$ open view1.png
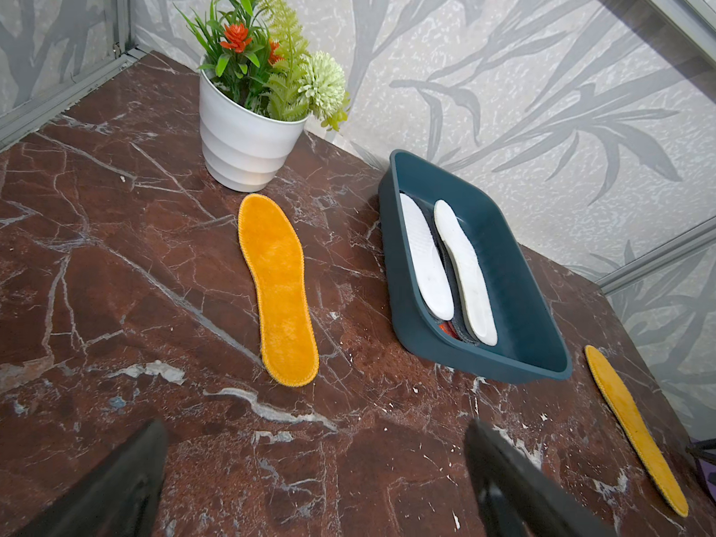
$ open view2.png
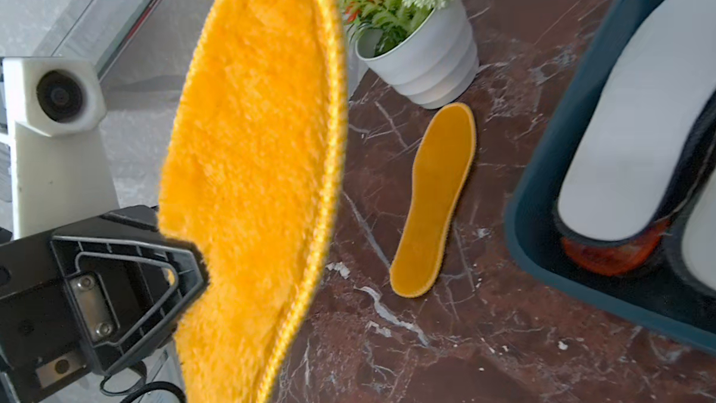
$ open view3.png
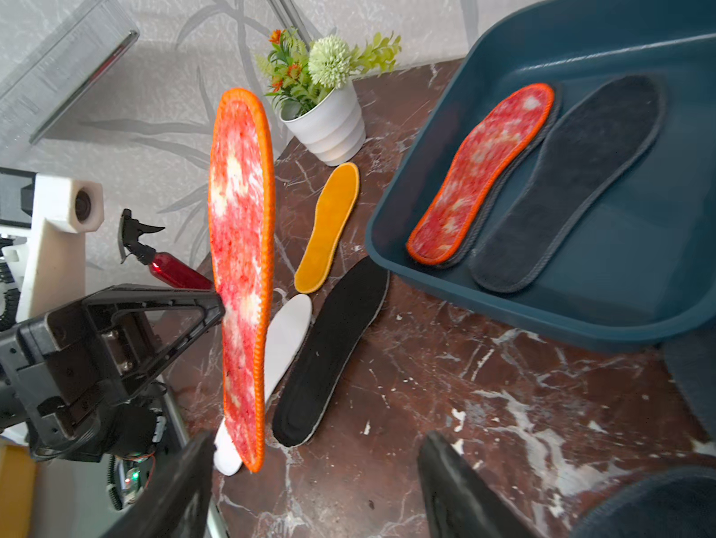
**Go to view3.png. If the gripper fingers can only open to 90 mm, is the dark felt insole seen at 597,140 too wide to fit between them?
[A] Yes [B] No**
B

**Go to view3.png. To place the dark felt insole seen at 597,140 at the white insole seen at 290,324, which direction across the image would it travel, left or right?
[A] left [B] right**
A

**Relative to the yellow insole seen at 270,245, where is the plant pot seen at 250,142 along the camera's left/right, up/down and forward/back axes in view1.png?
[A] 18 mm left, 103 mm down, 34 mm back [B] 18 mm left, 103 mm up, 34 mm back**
B

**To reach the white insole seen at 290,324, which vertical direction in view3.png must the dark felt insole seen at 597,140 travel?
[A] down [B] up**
A

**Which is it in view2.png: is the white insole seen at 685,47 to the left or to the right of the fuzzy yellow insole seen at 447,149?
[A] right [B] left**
A

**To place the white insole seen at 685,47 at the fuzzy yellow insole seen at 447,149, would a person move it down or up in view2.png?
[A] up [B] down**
B

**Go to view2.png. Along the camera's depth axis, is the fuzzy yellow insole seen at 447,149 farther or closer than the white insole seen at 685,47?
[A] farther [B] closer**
A

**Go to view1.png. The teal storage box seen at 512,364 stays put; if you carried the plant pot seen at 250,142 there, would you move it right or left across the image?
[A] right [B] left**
A

